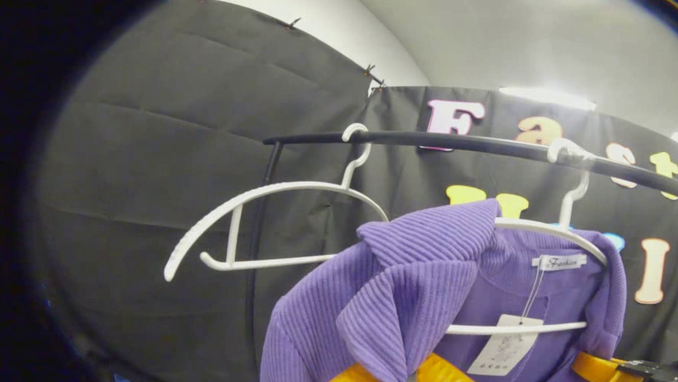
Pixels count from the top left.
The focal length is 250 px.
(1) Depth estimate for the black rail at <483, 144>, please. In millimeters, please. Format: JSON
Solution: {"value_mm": 204}
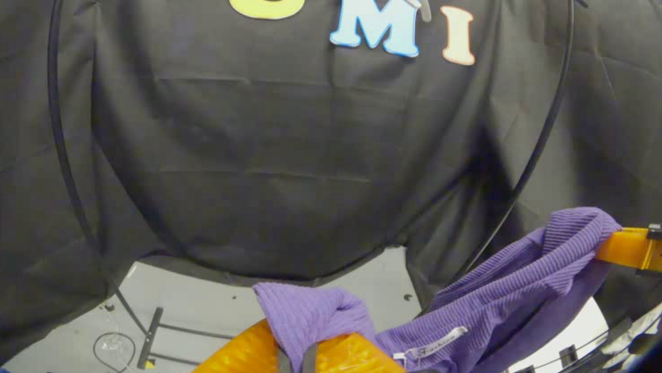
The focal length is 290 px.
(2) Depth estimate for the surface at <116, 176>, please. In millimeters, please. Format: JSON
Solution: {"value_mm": 889}
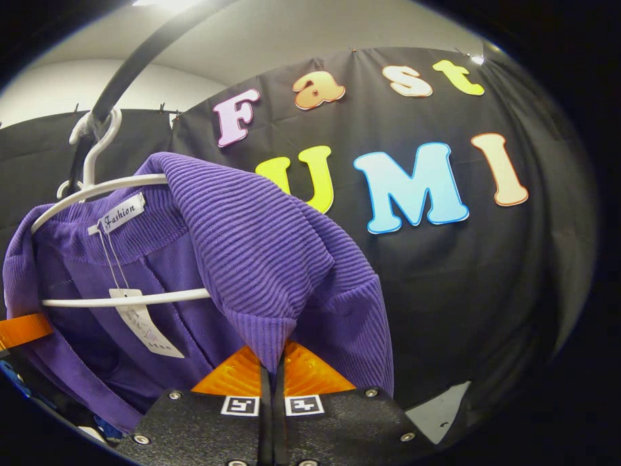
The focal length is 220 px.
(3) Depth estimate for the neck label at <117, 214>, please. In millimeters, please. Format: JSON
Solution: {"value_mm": 113}
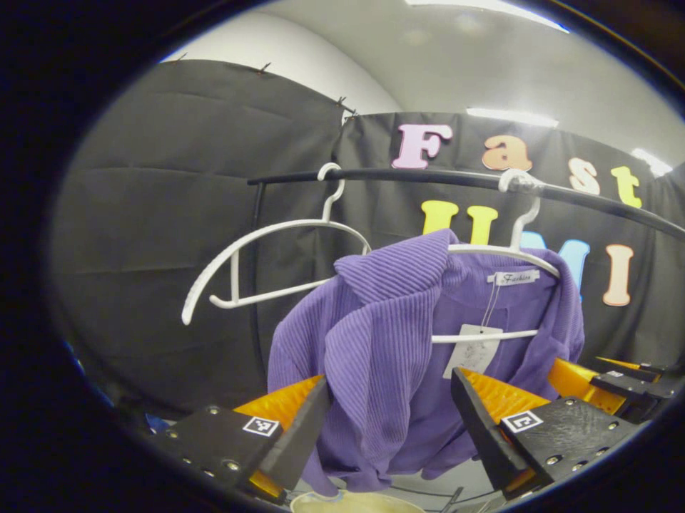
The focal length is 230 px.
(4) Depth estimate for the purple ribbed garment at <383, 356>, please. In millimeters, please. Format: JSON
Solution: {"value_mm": 145}
